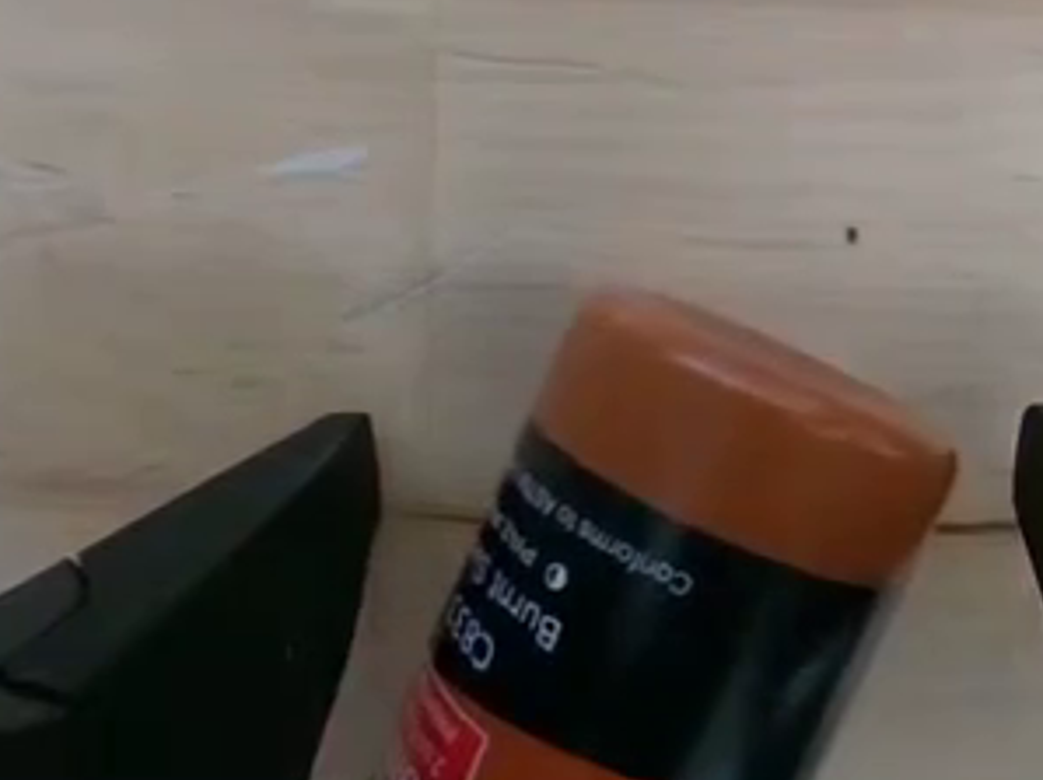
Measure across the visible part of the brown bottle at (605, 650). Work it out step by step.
Actual span ≈ 3.3 cm
Opposite edges: (456, 584), (824, 747)
Span in pixels = √((824 − 456)² + (747 − 584)²) = 402 px
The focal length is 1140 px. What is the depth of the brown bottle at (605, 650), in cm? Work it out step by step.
Depth = focal length × actual span ÷ span in pixels = 1140 × 3.3 ÷ 402 = 9.4 cm
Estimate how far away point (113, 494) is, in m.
0.11
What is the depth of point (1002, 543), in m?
0.12
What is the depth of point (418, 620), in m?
0.12
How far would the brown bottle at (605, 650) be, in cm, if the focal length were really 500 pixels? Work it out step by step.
Depth = focal length × actual span ÷ span in pixels = 500 × 3.3 ÷ 402 = 4.1 cm
